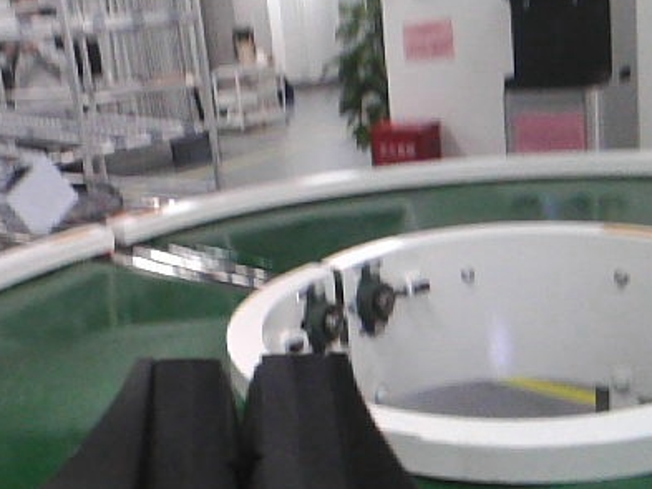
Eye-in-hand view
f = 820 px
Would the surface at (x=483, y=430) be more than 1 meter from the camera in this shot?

no

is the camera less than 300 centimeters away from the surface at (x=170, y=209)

yes

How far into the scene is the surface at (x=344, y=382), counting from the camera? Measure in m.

Around 0.114 meters.

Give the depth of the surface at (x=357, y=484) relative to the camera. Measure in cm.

I'd estimate 9.5 centimeters.

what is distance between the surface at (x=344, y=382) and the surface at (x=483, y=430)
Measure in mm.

Around 577 millimeters, point to point.

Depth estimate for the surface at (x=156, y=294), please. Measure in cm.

Estimated at 118.4 centimeters.

